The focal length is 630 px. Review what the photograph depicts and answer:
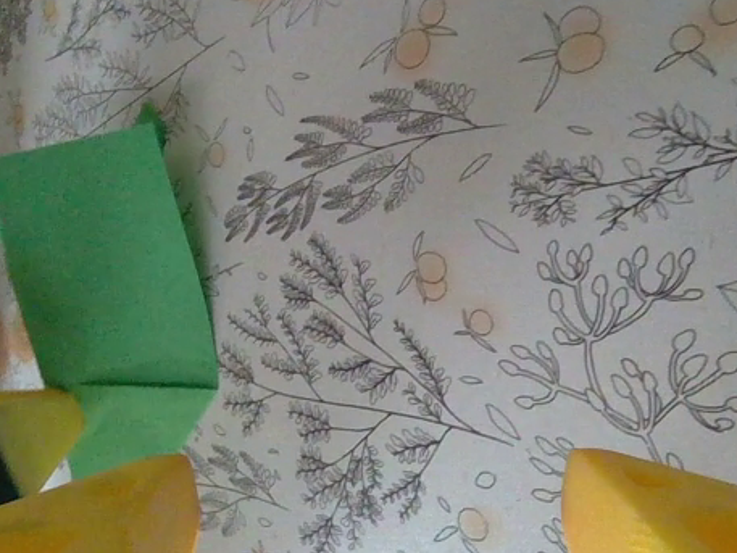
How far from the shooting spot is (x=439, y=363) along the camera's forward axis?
17.4cm

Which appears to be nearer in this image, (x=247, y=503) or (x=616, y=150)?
(x=616, y=150)

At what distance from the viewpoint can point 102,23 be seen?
0.269 metres

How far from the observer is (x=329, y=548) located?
0.207m

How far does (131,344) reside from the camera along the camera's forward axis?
0.243 m

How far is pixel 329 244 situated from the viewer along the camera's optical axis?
0.195 meters

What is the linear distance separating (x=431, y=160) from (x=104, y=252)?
135 mm

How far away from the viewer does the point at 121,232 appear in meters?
0.232

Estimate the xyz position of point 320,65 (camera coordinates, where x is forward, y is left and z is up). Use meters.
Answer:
(0.191, 0.015, 0.065)

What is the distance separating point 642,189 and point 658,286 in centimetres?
2.1

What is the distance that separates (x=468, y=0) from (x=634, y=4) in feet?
0.139

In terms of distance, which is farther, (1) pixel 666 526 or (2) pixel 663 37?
(2) pixel 663 37

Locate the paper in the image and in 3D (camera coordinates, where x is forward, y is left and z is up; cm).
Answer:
(102, 276), at (23.8, 10.1, 0.0)

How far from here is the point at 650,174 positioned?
0.442 ft

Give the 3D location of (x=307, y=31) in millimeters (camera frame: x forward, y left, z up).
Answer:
(194, 19, 77)

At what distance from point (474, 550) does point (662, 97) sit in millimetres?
124

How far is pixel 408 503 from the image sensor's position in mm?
185

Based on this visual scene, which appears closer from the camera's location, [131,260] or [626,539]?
[626,539]
